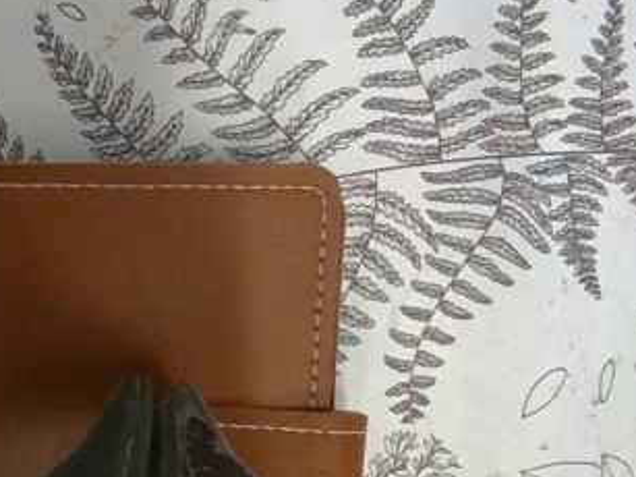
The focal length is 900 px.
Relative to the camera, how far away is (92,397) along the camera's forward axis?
0.145 m

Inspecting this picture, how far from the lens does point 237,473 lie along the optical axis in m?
0.100

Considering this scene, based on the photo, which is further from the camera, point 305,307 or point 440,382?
point 440,382

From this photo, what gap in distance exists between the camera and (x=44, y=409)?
14.3cm

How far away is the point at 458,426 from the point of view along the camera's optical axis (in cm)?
18.2

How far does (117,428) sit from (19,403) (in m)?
0.036

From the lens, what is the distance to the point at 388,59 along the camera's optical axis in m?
0.175

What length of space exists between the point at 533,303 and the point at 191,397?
81 mm

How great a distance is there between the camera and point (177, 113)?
16.4 centimetres

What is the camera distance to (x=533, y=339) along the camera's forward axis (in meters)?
0.185

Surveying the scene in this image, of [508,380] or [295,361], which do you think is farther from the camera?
[508,380]

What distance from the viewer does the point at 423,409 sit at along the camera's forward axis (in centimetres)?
18.0

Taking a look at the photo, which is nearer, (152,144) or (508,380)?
(152,144)

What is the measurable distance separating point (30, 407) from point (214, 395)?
3.1 centimetres

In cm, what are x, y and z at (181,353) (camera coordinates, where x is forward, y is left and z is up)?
(14.8, 2.3, -1.9)

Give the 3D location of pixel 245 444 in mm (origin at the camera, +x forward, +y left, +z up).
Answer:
(151, 13, -35)

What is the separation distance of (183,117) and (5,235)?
1.65 inches

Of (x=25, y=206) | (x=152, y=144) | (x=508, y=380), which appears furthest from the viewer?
(x=508, y=380)

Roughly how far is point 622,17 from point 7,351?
133mm

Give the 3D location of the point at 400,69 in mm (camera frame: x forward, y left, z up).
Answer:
(176, -14, 31)

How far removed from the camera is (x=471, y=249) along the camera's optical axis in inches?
7.13

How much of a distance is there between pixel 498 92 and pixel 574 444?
0.072 meters

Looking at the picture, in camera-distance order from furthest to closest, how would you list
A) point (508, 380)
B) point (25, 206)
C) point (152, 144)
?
point (508, 380)
point (152, 144)
point (25, 206)
